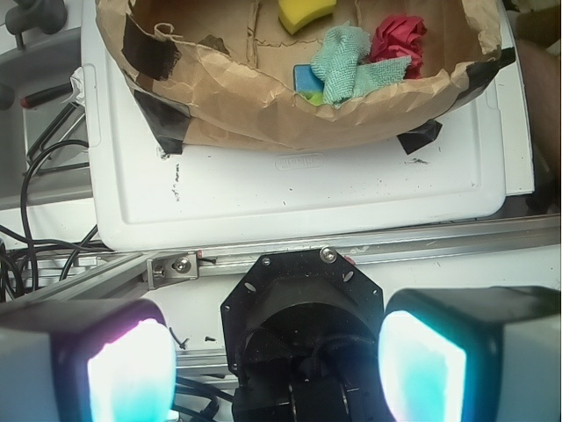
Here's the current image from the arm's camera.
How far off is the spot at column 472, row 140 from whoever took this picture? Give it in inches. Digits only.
10.8
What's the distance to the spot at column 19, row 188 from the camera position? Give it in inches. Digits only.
11.9
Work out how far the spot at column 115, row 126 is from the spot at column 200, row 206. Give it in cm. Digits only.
12.7
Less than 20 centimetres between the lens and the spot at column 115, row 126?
no
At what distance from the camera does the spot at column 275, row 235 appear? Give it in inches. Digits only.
11.0
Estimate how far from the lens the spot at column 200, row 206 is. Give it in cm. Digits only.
28.6
